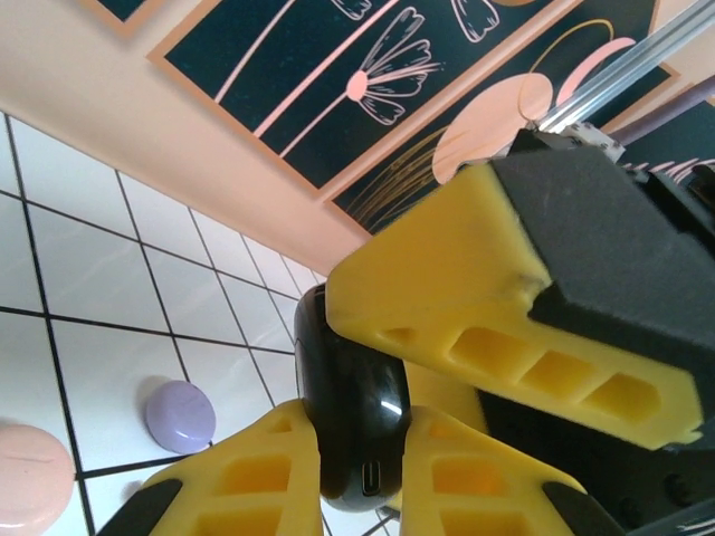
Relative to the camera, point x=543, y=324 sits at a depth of 2.5 inches.
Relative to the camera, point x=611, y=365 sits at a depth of 2.6 inches.
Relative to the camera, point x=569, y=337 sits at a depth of 2.6 inches.
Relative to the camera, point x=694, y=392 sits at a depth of 2.6 inches.
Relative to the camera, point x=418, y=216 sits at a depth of 3.3 inches.
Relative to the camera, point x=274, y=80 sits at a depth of 19.3 inches.
